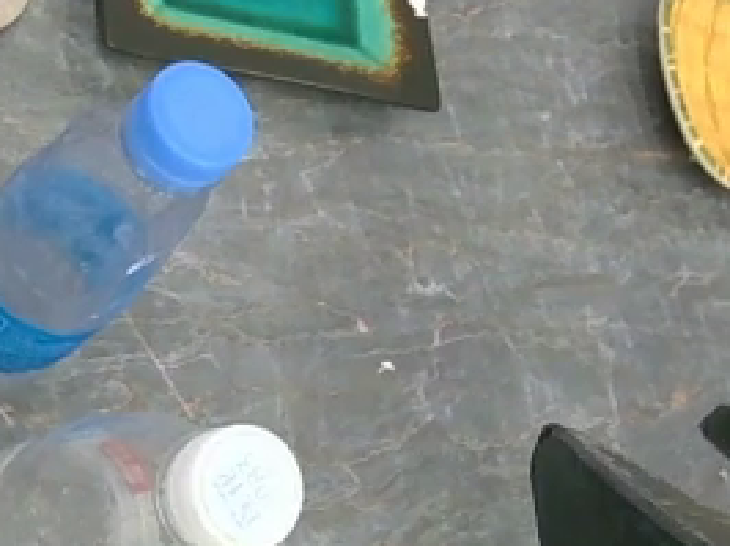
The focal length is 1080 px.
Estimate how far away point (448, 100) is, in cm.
65.5
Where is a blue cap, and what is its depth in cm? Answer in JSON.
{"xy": [193, 124], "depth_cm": 28.7}
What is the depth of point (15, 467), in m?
0.35
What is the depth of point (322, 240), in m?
0.58
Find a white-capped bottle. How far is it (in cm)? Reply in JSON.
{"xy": [94, 522], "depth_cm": 30.3}
